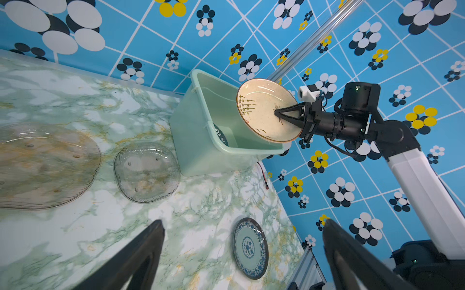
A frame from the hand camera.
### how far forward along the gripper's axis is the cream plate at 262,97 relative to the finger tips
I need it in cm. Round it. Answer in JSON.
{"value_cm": 37}

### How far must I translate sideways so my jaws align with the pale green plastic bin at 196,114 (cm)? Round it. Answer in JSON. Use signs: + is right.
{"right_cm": -11}

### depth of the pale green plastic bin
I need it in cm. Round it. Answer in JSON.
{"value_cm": 43}

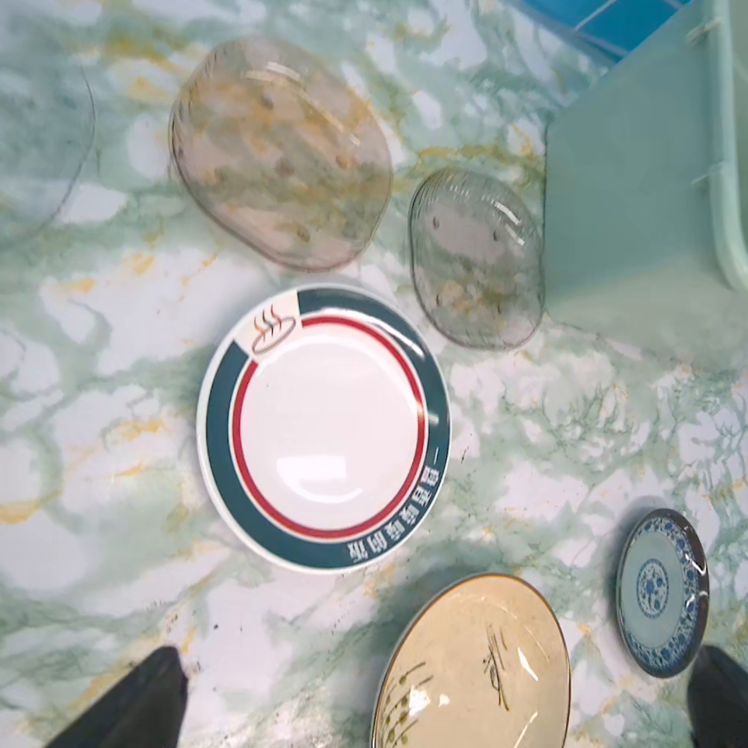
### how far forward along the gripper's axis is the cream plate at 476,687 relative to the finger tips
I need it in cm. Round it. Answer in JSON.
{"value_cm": 20}

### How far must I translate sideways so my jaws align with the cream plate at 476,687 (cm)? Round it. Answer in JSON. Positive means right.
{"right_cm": 4}

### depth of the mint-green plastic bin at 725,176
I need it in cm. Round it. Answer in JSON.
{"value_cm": 34}

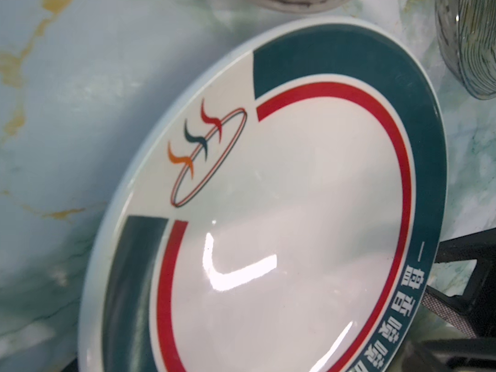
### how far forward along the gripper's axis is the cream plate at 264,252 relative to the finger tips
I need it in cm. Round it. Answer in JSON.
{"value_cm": 4}

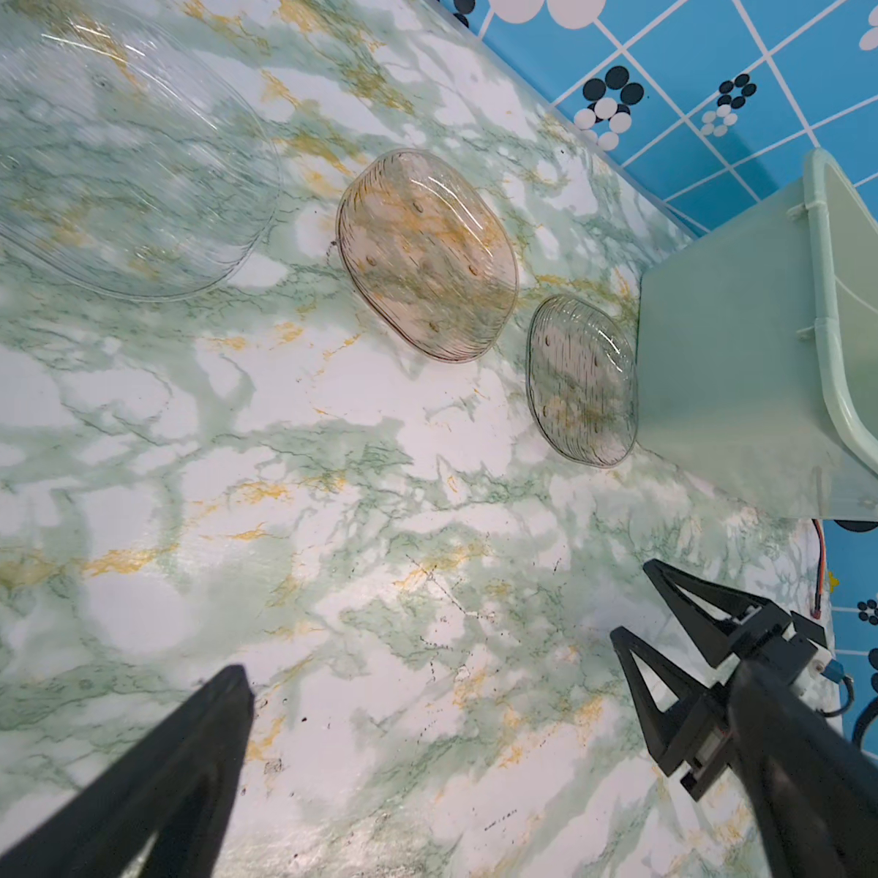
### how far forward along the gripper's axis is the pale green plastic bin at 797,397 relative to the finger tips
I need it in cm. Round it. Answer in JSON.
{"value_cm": 27}

